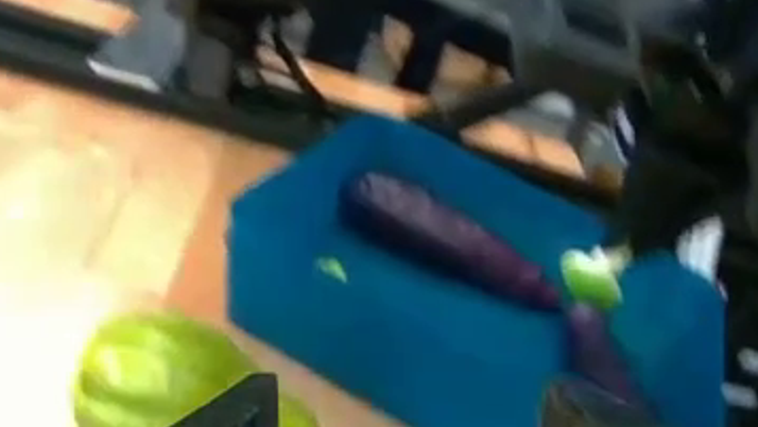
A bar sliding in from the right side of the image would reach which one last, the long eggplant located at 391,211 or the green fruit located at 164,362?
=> the green fruit
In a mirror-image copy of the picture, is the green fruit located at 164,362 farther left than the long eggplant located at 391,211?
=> no
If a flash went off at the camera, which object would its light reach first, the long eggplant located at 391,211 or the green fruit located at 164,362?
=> the green fruit
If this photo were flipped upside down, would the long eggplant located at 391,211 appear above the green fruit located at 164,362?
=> no
